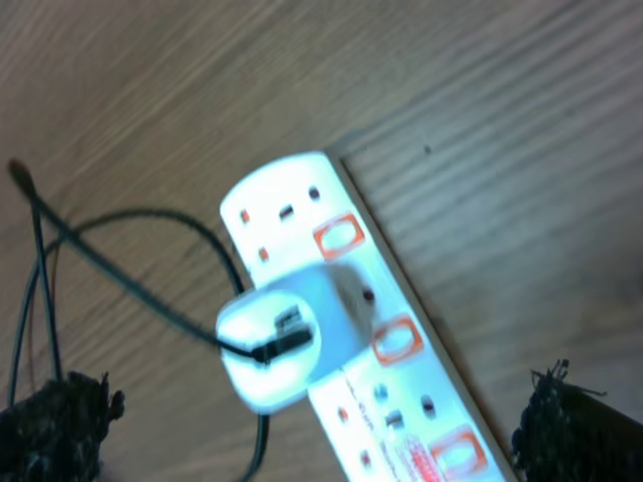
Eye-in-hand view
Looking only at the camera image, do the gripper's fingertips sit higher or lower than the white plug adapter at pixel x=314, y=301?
In the camera image, the gripper's fingertips appear lower than the white plug adapter at pixel x=314, y=301.

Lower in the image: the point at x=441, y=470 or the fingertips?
The point at x=441, y=470 is lower in the image.

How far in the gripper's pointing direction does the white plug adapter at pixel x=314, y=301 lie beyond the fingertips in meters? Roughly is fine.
The fingertips would draw even with the white plug adapter at pixel x=314, y=301 after a forward move of 0.07 metres.

